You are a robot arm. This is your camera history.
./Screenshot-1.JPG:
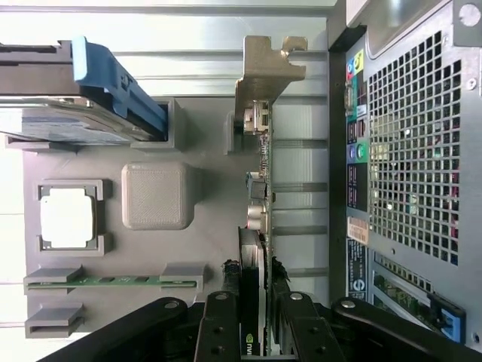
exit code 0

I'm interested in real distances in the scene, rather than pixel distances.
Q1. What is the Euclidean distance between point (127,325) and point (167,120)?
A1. 0.167 meters.

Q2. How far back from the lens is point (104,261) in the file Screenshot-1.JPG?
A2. 0.261 meters.

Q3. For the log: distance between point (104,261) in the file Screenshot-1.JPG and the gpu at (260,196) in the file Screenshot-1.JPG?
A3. 0.183 meters.

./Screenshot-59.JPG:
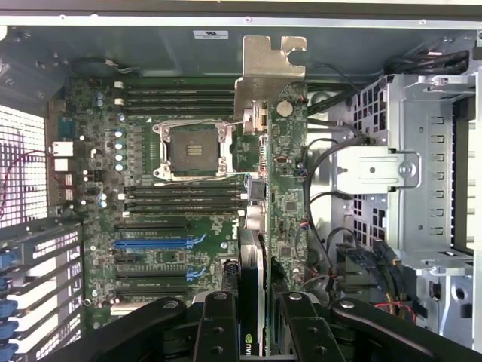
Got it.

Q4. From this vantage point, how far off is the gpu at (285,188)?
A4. 0.378 meters.

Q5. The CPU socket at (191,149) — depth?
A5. 0.370 meters.

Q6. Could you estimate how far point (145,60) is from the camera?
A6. 0.319 meters.

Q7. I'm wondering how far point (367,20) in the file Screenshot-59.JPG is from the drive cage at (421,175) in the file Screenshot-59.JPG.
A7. 0.165 meters.

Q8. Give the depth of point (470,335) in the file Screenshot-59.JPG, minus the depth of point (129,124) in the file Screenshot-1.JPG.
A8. 0.100 meters.

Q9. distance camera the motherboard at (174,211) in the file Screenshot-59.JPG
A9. 0.372 meters.

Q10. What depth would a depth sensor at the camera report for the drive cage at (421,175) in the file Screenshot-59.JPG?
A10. 0.303 meters.

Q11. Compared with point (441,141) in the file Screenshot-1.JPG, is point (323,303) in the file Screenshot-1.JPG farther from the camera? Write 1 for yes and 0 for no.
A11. 1

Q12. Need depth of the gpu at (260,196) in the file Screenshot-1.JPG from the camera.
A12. 0.148 meters.

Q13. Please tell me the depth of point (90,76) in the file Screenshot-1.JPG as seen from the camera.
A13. 0.104 meters.

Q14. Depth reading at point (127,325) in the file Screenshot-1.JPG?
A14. 0.087 meters.

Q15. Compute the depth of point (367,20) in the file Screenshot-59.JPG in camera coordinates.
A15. 0.228 meters.

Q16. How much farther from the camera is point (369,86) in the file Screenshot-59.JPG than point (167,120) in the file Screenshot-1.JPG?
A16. 0.117 meters.

